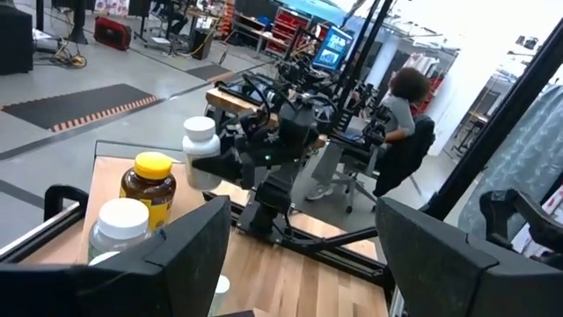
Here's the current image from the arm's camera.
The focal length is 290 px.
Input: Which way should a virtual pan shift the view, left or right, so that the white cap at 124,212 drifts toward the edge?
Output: Right.
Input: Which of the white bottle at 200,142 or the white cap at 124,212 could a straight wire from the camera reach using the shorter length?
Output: The white cap.
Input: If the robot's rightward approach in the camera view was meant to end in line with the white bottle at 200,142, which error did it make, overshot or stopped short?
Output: Overshot.
